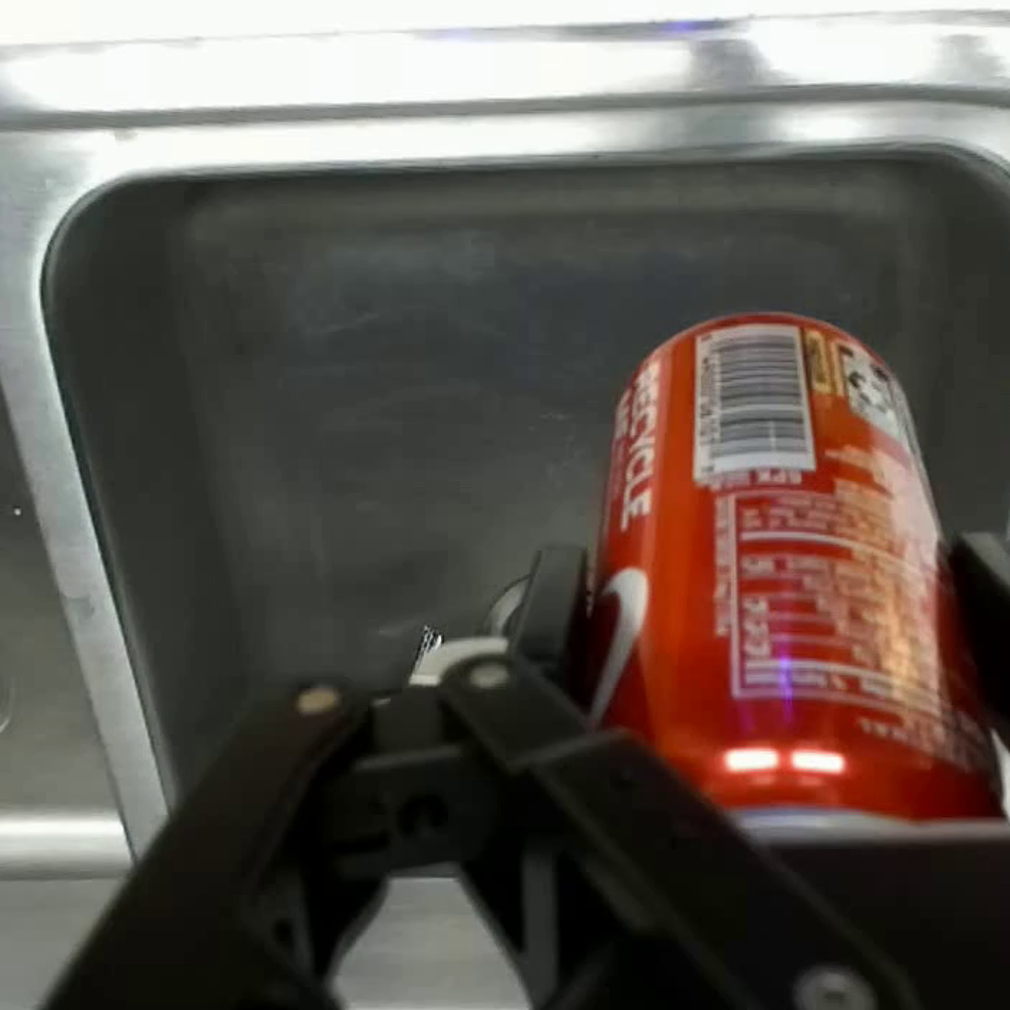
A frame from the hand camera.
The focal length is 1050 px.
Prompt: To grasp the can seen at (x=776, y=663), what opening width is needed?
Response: 4.9 centimeters

